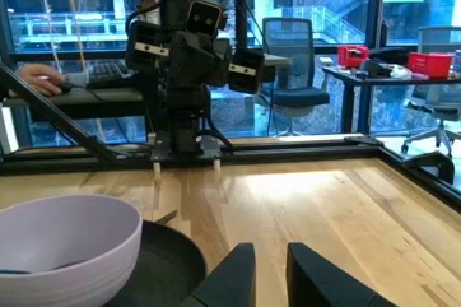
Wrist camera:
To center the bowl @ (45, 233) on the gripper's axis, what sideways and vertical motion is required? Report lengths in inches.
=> It's 7.8 inches left and 5.0 inches down.
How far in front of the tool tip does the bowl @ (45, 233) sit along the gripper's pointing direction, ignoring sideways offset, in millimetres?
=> It's 264 millimetres.
